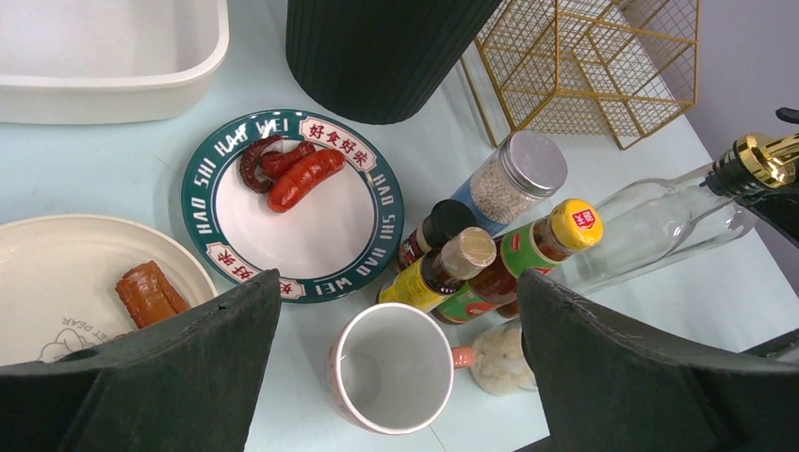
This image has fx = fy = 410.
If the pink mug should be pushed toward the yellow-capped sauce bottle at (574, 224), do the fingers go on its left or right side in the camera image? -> left
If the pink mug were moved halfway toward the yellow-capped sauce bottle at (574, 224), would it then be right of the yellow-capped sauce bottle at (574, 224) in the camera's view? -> no
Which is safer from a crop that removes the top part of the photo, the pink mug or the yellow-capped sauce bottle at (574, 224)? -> the pink mug
